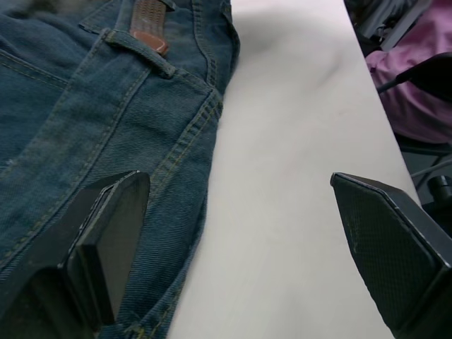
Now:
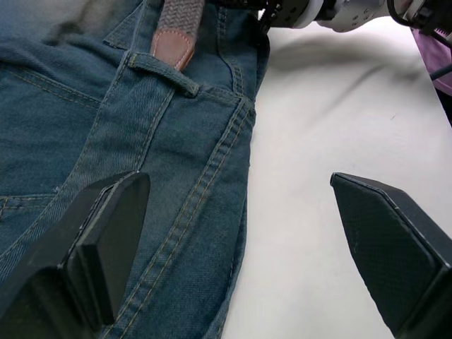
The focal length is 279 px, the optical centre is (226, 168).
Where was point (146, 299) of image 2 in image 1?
hidden
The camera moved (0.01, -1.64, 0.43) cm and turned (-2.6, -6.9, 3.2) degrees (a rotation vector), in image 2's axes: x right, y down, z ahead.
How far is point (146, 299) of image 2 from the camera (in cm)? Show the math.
Same point in image 1: hidden, so can't triangulate
Estimated depth ≈ 14.5 cm
